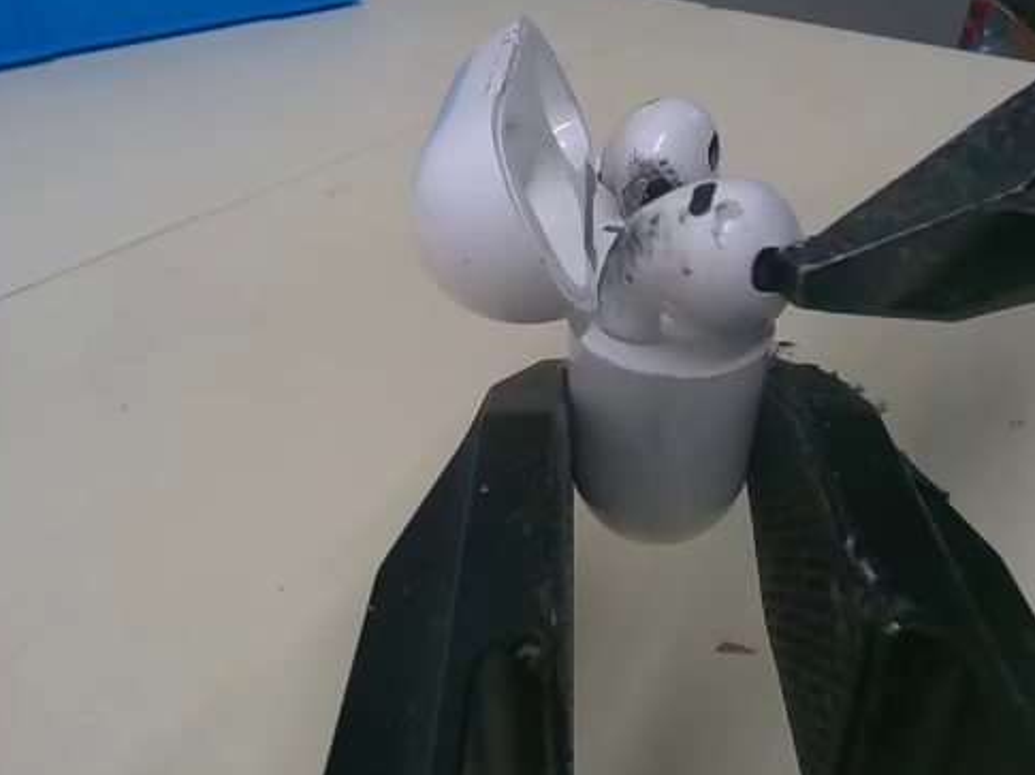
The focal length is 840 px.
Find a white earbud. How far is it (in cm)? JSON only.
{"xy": [664, 148], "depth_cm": 8.9}
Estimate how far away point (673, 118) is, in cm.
9.0
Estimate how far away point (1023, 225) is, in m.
0.071
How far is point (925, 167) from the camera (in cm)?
7.5
